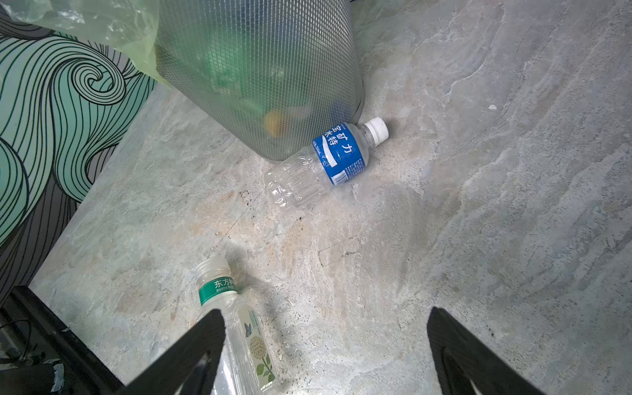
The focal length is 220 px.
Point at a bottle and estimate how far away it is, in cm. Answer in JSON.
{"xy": [330, 161], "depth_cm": 25.7}
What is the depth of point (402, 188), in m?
0.277
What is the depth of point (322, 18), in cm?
20.5
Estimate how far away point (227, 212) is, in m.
0.360
